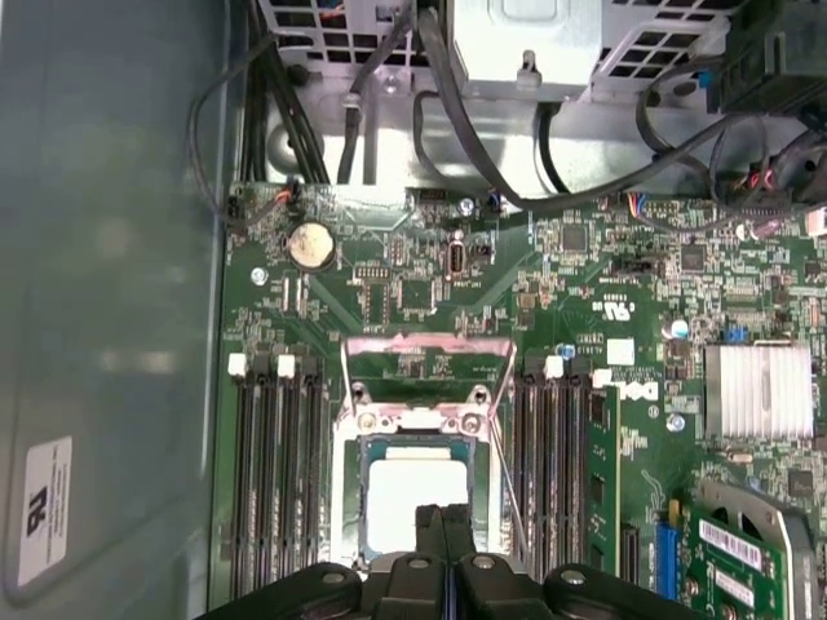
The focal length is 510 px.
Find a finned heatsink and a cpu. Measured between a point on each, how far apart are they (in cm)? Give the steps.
Finned heatsink: pixel (760, 388), depth ≈ 23.4 cm
Cpu: pixel (416, 490), depth ≈ 22.4 cm
Gap across the image ≈ 16.5 cm
Depth gap = 23.4 - 22.4 = 1.0 cm
Straight-line distance = √(gap across the image² + depth gap²) = √(16.5² + 1.0²) = 16.5 cm
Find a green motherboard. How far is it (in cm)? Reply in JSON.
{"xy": [427, 297], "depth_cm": 23.9}
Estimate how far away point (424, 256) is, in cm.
24.0
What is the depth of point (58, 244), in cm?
12.0
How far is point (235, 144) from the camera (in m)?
0.249
